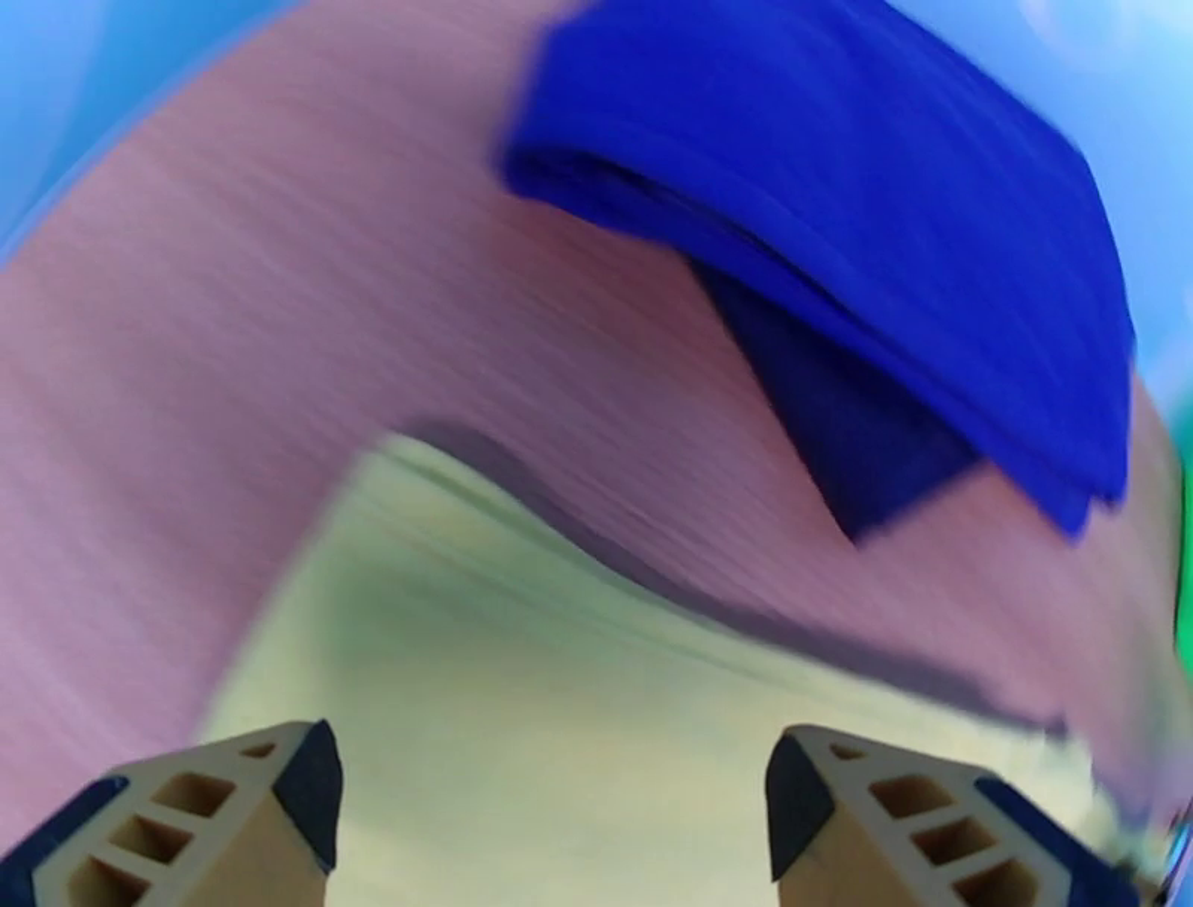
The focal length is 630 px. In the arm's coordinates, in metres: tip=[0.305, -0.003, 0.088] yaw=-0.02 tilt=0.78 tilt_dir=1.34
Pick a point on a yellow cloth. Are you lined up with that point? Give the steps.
Yellow cloth: pixel (556, 742)
Spot straight below the gripper: (506, 708)
Gap right in the picture ≈ 0.015 m
Gap up in the picture ≈ -0.011 m
Picture right, in the arm's axes = (cos(yaw), sin(yaw)) = (cos(-0.02), sin(-0.02)) = (1.000, -0.020)
Picture up, in the arm's axes = (-sin(yaw), cos(yaw)) = (0.020, 1.000)
Move = gap right × picture right + gap up × picture up = 0.015 × (1.000, -0.020) + (-0.011) × (0.020, 1.000) = (0.015, -0.011) m
Goal = tip + move = (0.305, -0.003) + (0.015, -0.011) = (0.320, -0.014) m
Distance to move = √(0.015² + (-0.011)²) = 0.019 m
Lined up (within 0.02 m)? 0.019 < 0.02, so yes
